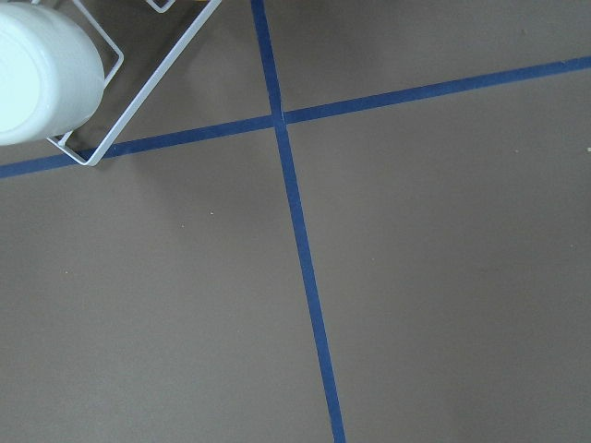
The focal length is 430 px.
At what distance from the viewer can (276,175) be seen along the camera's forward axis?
1.145 ft

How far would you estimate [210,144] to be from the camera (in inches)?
13.58

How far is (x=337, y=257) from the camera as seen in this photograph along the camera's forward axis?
0.356 metres

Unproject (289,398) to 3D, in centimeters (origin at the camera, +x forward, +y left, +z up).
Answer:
(36.5, 0.5, -14.8)

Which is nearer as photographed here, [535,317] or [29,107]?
[29,107]

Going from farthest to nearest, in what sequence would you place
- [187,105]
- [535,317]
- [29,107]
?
[535,317], [187,105], [29,107]

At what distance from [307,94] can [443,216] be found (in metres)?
0.149

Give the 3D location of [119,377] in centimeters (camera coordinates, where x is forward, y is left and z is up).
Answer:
(36.0, 14.8, -12.8)

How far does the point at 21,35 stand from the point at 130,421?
0.302 meters

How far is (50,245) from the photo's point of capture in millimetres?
349

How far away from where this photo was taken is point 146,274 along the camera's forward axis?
353 millimetres

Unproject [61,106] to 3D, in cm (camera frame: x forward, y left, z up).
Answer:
(23.8, 13.0, 6.5)

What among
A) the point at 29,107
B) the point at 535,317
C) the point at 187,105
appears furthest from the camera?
the point at 535,317

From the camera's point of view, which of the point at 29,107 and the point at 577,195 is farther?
the point at 577,195

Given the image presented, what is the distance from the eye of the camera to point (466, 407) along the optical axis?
14.57 inches

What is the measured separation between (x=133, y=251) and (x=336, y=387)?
20.4 centimetres

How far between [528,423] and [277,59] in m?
0.376

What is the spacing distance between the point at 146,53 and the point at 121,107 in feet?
0.152

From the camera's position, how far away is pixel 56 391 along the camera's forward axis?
1.181 feet

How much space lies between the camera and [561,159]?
13.91 inches

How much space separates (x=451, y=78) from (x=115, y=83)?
0.877 ft

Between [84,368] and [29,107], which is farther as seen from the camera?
[84,368]

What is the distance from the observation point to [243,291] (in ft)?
1.169
